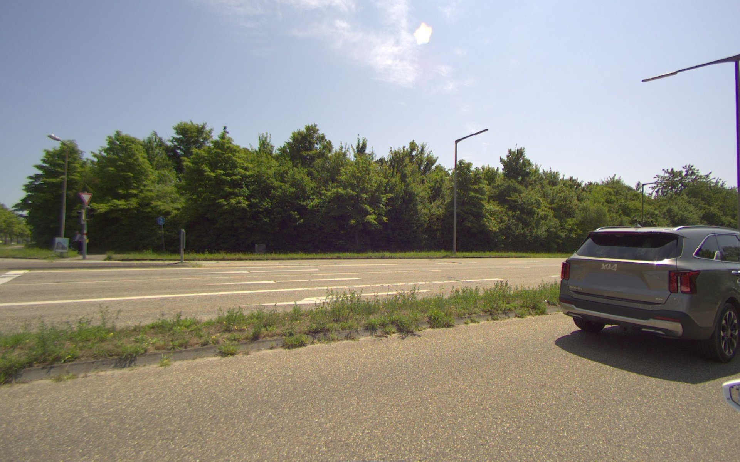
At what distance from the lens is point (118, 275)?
39.0ft

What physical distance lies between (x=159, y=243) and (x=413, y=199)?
68.8 feet

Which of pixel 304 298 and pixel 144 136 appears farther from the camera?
pixel 144 136

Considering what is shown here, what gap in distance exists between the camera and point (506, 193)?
4079 cm

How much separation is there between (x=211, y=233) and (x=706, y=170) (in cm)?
8195

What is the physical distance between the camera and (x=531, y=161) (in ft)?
170

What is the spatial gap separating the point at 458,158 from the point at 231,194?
66.1ft

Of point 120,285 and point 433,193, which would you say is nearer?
point 120,285

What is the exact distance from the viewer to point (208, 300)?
26.4 feet

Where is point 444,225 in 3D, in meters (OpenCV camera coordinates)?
(6.46, -0.74, 34.35)

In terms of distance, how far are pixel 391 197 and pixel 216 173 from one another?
13.9 m

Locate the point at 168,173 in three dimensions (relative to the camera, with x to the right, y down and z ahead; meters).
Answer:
(-18.22, -5.20, 33.87)

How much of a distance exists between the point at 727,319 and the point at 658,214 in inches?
2503

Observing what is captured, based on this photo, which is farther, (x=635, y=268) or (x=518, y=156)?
(x=518, y=156)

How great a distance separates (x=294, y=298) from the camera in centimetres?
848

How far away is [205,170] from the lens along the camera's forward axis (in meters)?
27.1

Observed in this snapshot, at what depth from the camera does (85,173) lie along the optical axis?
35191 mm

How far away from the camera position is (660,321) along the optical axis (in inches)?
166

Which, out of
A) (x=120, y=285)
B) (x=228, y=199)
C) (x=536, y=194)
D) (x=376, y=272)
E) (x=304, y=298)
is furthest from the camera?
(x=536, y=194)

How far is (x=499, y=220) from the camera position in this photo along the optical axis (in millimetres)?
36656

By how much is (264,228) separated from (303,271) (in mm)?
14926

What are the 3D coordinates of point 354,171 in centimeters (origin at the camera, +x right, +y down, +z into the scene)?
(-144, -462, 2942)

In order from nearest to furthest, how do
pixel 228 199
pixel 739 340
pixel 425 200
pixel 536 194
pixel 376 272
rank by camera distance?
pixel 739 340 → pixel 376 272 → pixel 228 199 → pixel 425 200 → pixel 536 194
